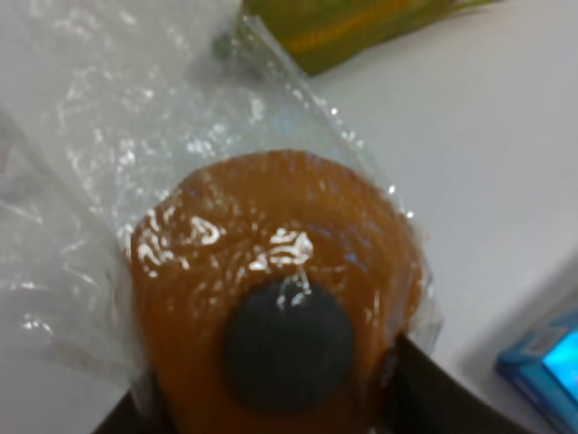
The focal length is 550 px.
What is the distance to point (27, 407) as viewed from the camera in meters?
0.237

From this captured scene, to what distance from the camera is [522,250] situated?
265 mm

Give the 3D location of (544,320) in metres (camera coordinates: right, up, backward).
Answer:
(0.114, -0.048, -0.247)

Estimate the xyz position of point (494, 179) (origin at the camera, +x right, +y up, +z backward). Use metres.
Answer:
(0.101, 0.017, -0.271)

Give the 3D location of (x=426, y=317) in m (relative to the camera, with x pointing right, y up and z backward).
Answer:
(0.063, -0.048, -0.252)

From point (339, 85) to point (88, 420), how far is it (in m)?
0.193

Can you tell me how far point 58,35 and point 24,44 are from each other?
0.054 ft

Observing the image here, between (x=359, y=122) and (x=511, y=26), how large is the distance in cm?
9.7

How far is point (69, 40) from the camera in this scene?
27.2 centimetres

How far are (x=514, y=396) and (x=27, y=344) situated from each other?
0.705ft

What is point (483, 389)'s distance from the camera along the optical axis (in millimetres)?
250

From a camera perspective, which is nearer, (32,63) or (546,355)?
(546,355)

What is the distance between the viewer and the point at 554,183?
10.70 inches

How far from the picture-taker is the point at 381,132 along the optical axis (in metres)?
0.273

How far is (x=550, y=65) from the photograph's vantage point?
0.932ft

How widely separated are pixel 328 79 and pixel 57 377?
187mm

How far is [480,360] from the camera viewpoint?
0.253 m

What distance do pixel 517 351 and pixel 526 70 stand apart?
141 millimetres

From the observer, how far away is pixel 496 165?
0.894 feet

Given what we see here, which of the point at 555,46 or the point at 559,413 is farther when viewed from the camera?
the point at 555,46

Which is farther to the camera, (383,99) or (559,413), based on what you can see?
(383,99)
